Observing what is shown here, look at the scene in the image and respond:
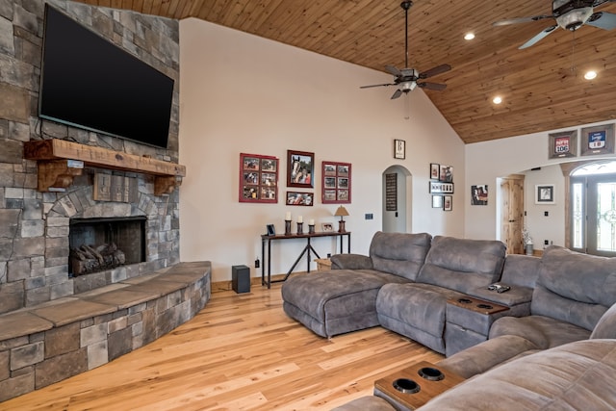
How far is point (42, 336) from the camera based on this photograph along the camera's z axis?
7.34 ft

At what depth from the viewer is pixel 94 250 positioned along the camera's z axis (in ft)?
11.3

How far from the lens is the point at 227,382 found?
7.70 ft

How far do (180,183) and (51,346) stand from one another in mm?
2240

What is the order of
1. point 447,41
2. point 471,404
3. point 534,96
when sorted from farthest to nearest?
point 534,96, point 447,41, point 471,404

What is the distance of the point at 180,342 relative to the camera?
302 centimetres

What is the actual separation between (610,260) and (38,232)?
4.34 m

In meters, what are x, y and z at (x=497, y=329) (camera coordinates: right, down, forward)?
(1.25, 0.82, 2.17)

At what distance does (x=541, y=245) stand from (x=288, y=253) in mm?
6797

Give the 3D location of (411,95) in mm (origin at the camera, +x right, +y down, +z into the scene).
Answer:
(2313, -2453, 7363)

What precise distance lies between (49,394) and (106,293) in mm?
968

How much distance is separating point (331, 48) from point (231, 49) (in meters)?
1.74

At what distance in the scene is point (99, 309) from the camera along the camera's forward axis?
8.44 ft

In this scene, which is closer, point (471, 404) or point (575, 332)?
point (471, 404)

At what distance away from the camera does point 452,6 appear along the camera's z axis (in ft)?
14.3

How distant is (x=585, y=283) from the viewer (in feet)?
7.33

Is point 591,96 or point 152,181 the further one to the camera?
point 591,96

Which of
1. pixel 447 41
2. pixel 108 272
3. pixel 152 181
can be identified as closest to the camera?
pixel 108 272

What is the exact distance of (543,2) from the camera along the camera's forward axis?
430 cm

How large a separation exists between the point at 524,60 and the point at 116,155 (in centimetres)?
644

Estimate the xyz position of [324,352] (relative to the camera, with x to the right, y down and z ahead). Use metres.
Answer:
(0.14, 1.26, 2.81)

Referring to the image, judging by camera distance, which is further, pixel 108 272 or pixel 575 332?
pixel 108 272

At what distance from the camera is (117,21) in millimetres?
3504
